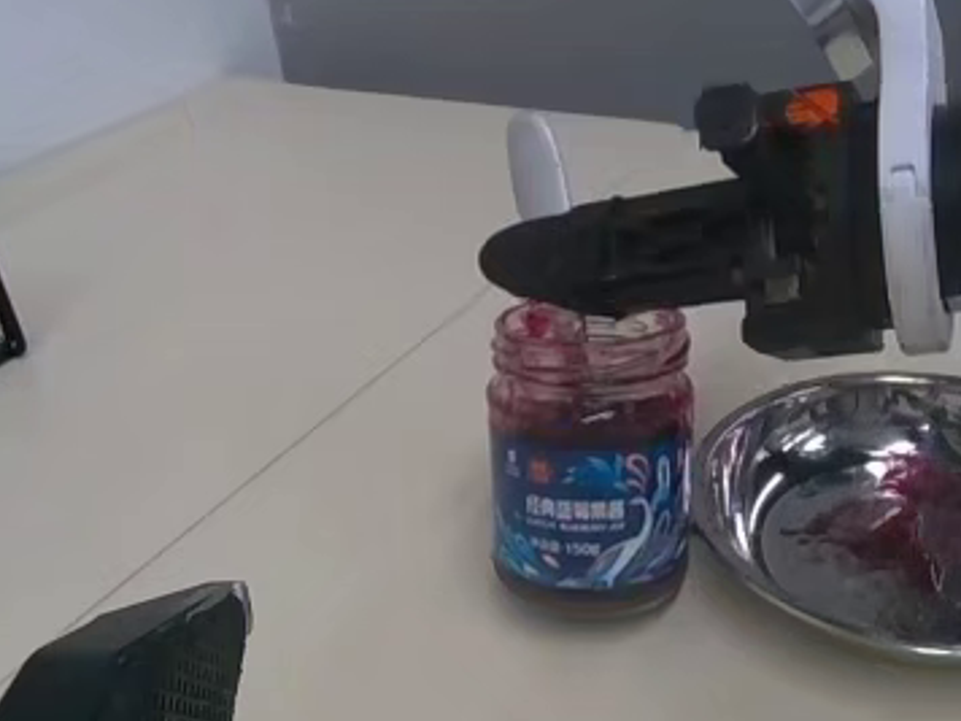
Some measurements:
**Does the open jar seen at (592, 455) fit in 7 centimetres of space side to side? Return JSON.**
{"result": true}

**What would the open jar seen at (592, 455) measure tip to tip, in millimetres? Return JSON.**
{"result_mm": 82}

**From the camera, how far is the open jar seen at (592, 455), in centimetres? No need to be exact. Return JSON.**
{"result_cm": 28}

